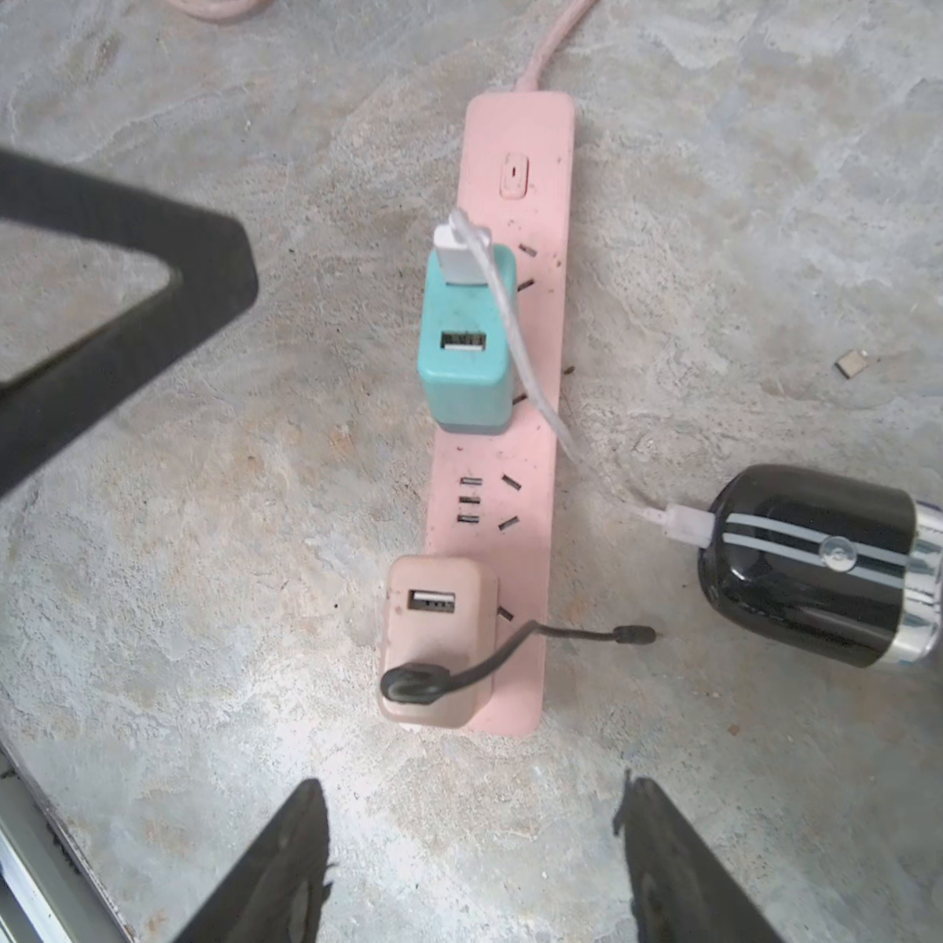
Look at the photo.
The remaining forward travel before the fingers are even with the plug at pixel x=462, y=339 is 10 cm.
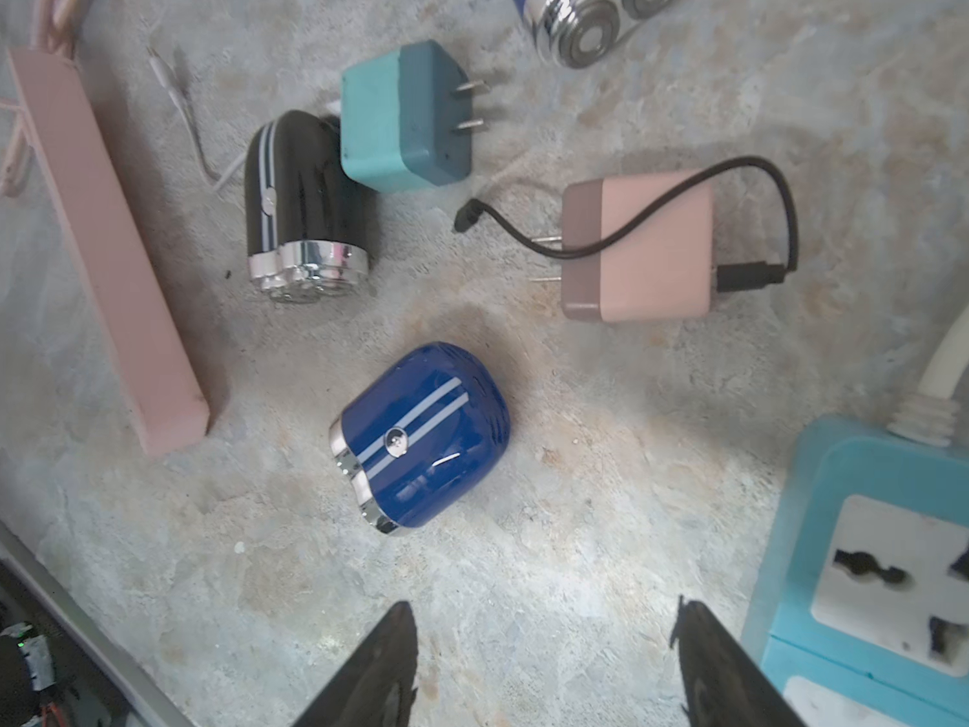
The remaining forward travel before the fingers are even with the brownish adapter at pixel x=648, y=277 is 7 cm.
